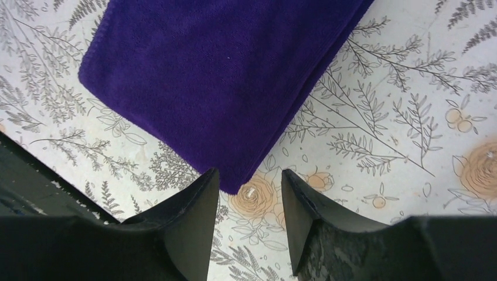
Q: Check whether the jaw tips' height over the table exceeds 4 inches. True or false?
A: false
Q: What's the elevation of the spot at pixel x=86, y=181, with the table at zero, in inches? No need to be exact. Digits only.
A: 0
